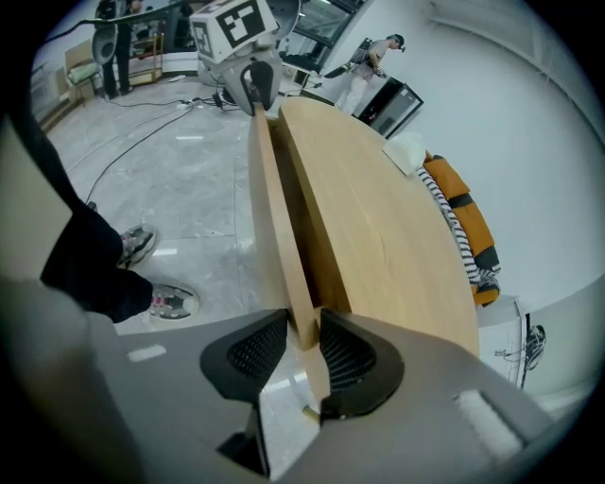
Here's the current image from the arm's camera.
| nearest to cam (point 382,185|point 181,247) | Point 382,185. |
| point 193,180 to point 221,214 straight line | 24.4 cm. |
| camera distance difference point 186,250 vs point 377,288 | 31.9 cm. |
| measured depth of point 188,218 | 46.8 cm. |
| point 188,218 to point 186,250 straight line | 13.5 cm. |
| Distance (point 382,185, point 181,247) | 61.4 cm. |
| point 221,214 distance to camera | 53.2 cm. |
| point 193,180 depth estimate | 53.3 cm. |
